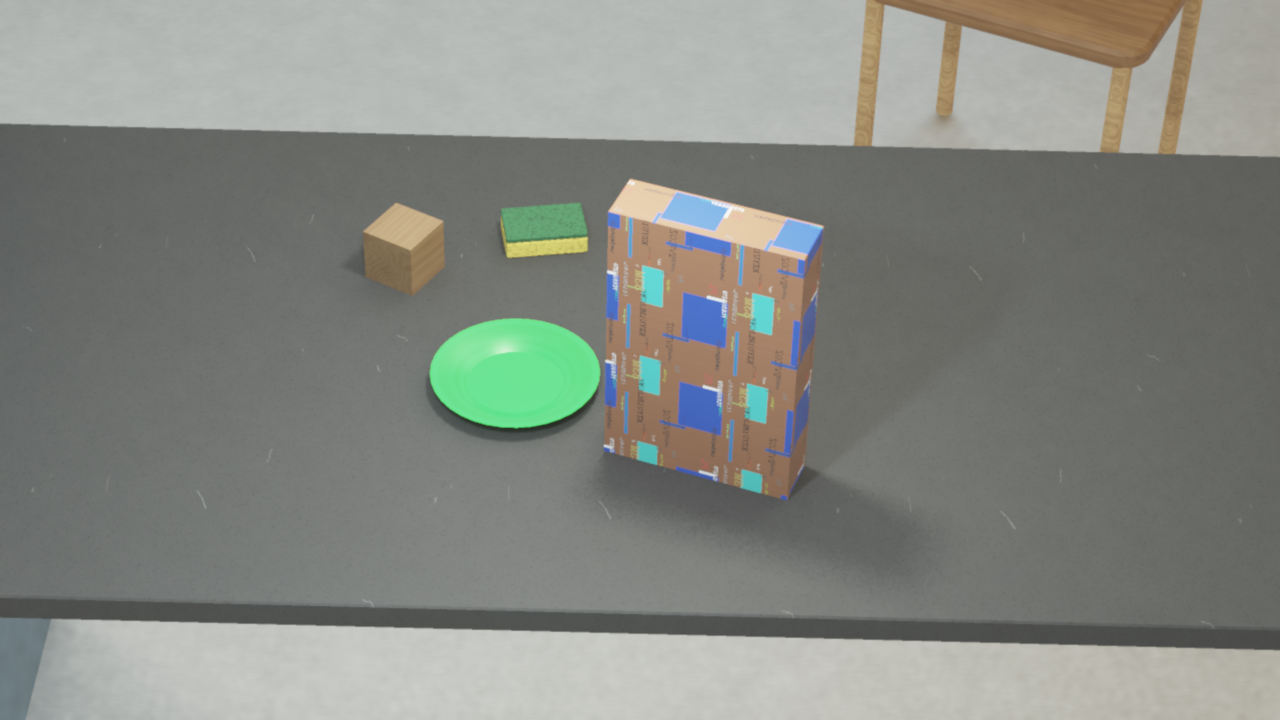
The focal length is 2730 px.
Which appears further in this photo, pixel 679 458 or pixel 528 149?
pixel 528 149

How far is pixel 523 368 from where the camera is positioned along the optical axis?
9.171ft

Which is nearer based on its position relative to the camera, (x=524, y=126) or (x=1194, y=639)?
(x=1194, y=639)

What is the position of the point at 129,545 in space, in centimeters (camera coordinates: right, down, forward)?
(-48.3, 17.6, 258.7)

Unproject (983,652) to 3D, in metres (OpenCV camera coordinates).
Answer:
(0.450, 0.383, 3.579)

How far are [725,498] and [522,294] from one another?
14.85 inches

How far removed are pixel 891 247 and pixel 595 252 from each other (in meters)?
0.32

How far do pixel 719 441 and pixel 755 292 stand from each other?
193mm

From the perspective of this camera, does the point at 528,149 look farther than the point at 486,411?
Yes

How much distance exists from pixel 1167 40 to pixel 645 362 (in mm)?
2367

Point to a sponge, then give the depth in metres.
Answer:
(544, 230), 2.940 metres

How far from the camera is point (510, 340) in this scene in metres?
2.82

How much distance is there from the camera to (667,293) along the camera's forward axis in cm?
255.2

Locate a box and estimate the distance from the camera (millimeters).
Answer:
[710,337], 2565 millimeters

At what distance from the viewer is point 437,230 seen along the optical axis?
2888mm

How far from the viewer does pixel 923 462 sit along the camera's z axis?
2.70m

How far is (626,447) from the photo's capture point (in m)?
2.69

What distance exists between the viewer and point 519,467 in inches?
105.68

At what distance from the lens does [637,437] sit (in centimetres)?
267.7
